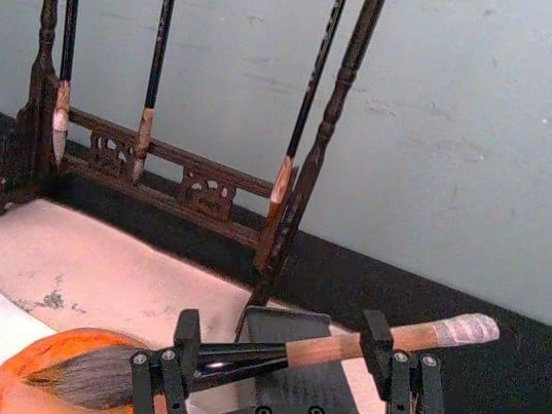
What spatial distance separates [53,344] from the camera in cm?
24.4

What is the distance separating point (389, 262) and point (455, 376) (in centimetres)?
16.8

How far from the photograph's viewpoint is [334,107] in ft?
0.940

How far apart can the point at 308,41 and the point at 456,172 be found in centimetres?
21.3

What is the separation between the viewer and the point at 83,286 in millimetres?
312

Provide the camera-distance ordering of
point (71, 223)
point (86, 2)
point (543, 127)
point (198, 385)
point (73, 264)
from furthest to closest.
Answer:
point (86, 2) > point (543, 127) > point (71, 223) > point (73, 264) > point (198, 385)

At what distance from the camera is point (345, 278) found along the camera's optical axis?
1.436 feet

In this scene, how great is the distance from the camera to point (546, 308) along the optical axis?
1.540ft

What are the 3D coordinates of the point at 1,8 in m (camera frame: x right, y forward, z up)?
(-0.364, 0.513, 0.263)

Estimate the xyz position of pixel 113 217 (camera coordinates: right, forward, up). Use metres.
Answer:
(-0.165, 0.407, -0.010)

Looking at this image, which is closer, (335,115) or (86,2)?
(335,115)

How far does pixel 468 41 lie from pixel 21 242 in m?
0.452

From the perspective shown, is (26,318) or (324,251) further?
(324,251)

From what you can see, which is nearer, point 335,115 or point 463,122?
point 335,115

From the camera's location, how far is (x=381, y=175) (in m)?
0.463

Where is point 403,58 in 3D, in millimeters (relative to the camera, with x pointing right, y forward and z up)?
(131, 413, 153)

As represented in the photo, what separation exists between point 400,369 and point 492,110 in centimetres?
35.9

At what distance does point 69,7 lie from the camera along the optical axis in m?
0.303

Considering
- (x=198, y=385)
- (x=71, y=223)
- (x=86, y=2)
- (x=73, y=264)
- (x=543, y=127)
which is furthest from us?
(x=86, y=2)

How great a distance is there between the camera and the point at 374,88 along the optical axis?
431 mm

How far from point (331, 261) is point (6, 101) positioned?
50.8cm

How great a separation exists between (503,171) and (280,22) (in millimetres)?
285

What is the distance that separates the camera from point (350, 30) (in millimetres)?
417
